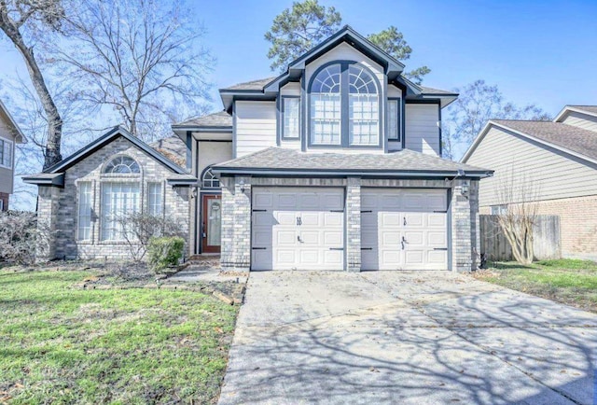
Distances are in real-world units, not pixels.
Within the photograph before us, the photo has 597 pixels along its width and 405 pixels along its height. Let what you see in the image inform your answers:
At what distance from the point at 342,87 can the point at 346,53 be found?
43.4 inches

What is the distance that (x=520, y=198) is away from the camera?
53.2 ft

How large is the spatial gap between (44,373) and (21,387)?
27 centimetres

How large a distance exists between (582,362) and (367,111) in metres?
8.88

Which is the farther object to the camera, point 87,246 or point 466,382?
point 87,246

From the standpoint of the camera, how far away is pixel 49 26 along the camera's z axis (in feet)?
57.4

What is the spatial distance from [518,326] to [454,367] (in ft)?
7.00

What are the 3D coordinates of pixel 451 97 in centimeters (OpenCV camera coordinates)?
(520, -358, 1223)

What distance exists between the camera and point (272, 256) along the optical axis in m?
10.2

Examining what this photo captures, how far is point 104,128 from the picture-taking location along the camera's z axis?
22.3m

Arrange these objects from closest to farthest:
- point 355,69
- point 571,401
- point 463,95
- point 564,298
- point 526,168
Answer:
point 571,401
point 564,298
point 355,69
point 526,168
point 463,95

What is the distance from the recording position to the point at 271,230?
10219 mm

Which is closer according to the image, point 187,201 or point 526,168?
point 187,201

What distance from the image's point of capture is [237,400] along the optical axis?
318cm

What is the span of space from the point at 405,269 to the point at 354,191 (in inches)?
106

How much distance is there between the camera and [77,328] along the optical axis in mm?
4941

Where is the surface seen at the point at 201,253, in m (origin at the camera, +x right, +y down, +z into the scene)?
(-3.70, 1.95, 13.73)

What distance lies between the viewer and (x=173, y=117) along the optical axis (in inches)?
942

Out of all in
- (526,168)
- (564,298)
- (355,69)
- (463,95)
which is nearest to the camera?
(564,298)

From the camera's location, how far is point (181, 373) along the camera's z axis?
3625 mm

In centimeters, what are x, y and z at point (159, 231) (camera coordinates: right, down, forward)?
(-436, 92, 1129)

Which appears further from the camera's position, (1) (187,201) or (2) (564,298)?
(1) (187,201)

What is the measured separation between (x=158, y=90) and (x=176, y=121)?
7.42 ft
